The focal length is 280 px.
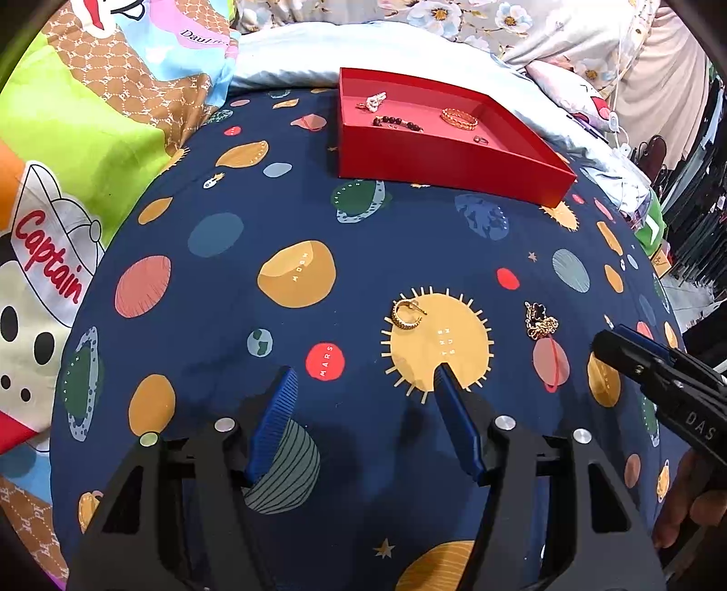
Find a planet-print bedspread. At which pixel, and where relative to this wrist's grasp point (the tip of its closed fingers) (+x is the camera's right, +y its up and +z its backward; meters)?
(291,218), offset (-0.050, 0.087, -0.053)

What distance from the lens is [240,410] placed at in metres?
0.082

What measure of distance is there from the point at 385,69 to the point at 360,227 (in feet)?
1.209

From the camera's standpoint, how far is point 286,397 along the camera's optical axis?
0.330ft

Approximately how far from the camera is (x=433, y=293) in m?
0.167

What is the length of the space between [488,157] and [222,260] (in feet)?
0.719

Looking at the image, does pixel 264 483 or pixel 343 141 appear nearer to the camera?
pixel 264 483

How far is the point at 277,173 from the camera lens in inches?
8.31

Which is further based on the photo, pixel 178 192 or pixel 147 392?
pixel 178 192

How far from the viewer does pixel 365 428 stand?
0.396 feet

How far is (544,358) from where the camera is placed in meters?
0.153

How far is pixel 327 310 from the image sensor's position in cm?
15.0

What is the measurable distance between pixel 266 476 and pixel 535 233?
273 millimetres

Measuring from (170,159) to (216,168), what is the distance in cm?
8.2

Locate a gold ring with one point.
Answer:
(405, 314)

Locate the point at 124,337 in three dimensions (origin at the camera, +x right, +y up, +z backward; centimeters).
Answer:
(-14.3, -2.5, -12.0)

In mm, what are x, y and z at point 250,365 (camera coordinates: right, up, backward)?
(-56, -35, -127)

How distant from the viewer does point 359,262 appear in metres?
0.170

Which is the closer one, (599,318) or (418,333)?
(418,333)
